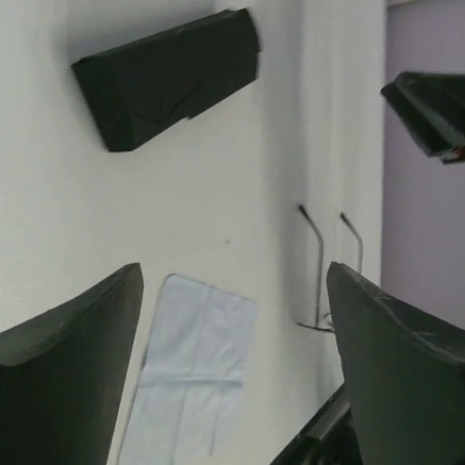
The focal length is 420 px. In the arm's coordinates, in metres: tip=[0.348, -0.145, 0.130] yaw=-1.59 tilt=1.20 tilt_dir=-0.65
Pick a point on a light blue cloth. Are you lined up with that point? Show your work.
Light blue cloth: at (189, 389)
Spot straight below the gripper: (43, 245)
Error right in the picture ≈ 0.120 m
Error up in the picture ≈ -0.125 m
Picture right, in the arm's axes = (cos(yaw), sin(yaw)) = (cos(-1.59), sin(-1.59)) = (-0.019, -1.000)
Picture up, in the arm's axes = (-sin(yaw), cos(yaw)) = (1.000, -0.019)
Move = error right · picture right + error up · picture up = 0.120 · (-0.019, -1.000) + (-0.125) · (1.000, -0.019) = (-0.127, -0.118) m
Target = tip + move = (0.348, -0.145) + (-0.127, -0.118) = (0.221, -0.263) m
Length of the move = √((-0.127)² + (-0.118)²) = 0.173 m
Lined up (within 0.02 m)? 0.173 ≥ 0.02, so no
